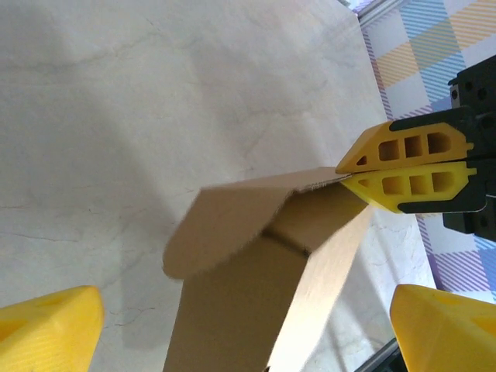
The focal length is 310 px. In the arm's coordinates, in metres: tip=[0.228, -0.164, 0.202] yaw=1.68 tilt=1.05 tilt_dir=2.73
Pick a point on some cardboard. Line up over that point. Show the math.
Cardboard: pixel (260, 249)
Spot straight below the gripper: (79, 310)
Error right in the picture ≈ 0.018 m
Error up in the picture ≈ 0.020 m
Picture right, in the arm's axes = (cos(yaw), sin(yaw)) = (cos(1.68), sin(1.68)) = (-0.109, 0.994)
Picture up, in the arm's axes = (-sin(yaw), cos(yaw)) = (-0.994, -0.109)
Move = error right · picture right + error up · picture up = 0.018 · (-0.109, 0.994) + 0.020 · (-0.994, -0.109) = (-0.022, 0.016) m
New position = tip + move = (0.228, -0.164) + (-0.022, 0.016) = (0.206, -0.148) m
Length of the move = √((-0.022)² + 0.016²) = 0.027 m
Lined up already (within 0.02 m)? 0.027 ≥ 0.02, so no
